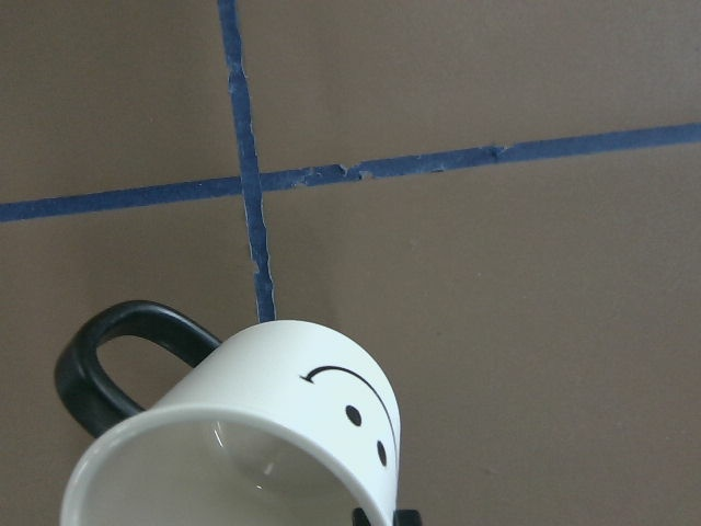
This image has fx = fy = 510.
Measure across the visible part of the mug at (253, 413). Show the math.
Real size: about 11.2 cm
Opposite edges: (69, 413), (399, 413)
Apparent size = 399 - 69 = 330 px
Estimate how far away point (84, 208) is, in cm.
27.1
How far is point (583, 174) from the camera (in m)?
0.261
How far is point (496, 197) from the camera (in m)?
0.263
